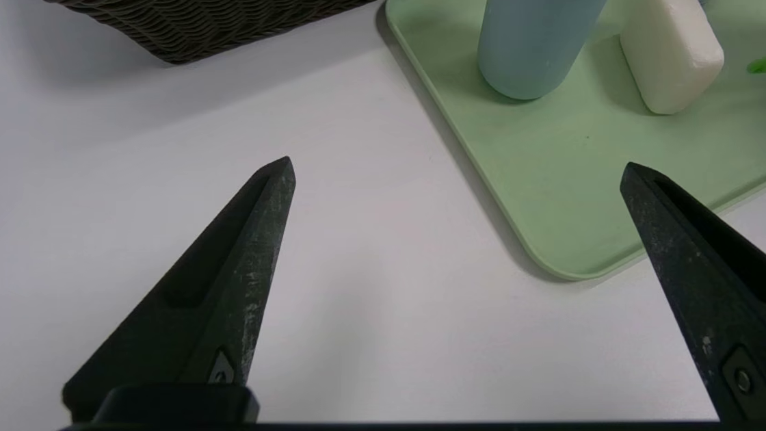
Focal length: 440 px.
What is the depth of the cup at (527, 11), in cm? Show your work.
Real size: about 6.6 cm
Opposite edges: (486, 3), (595, 24)
Size in the image = sqrt((595 - 486)^2 + (24 - 3)^2) = 111 px
Distance from the camera = focal length * real size / size in the image = 440 * 6.6 / 111 = 26.2 cm
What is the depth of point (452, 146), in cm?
30.6
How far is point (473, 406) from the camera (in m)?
0.23
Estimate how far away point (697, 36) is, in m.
0.28
